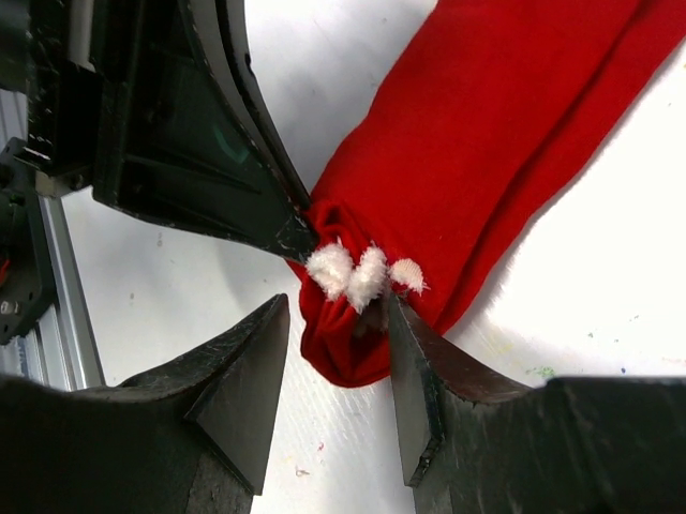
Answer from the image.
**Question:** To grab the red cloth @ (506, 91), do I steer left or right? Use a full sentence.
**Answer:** The red cloth @ (506, 91) is positioned to the gripper's right.

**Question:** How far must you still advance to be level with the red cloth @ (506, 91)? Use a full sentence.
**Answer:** The approach depth from the fingertips to the red cloth @ (506, 91) is about 5.9 centimetres.

